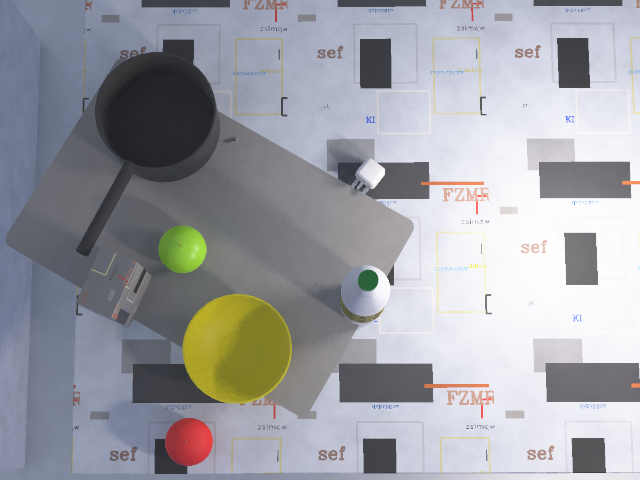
Depth of the pot near [153, 125] from the viewer? (Unit: centimetres) -> In this image, the depth of the pot near [153, 125] is roughly 208 cm.
Find the real distance, not the image one, between the spot at pixel [221, 359] and the bowl near [237, 348]. (Unit: centimetres) -> distance from the spot at pixel [221, 359] to the bowl near [237, 348] is roughly 3 cm
What's the spatial distance between the bottle near [364, 294] and the pot near [153, 125]? (Unit: centimetres) -> In the real scene, the bottle near [364, 294] and the pot near [153, 125] are separated by 54 cm, point to point.
The bowl near [237, 348] is how far from the camera? (Unit: centimetres) -> In this image, the depth of the bowl near [237, 348] is roughly 201 cm.
What is the depth value of the charger near [368, 175]? (Unit: centimetres) -> In camera coordinates, the charger near [368, 175] has a depth of 202 cm.
